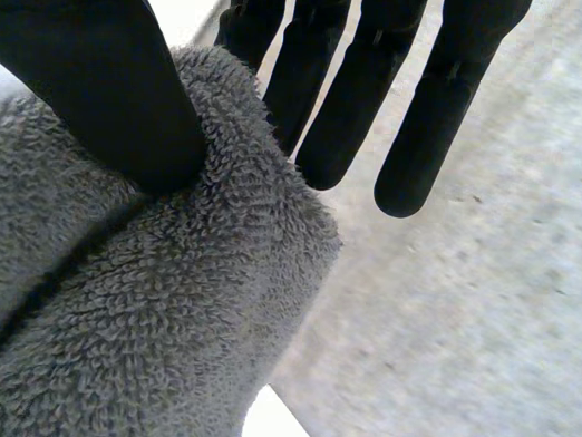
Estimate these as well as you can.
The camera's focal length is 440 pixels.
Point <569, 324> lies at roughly 54.8 cm from the camera.
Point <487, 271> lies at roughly 59.8 cm from the camera.
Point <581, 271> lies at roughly 55.1 cm from the camera.
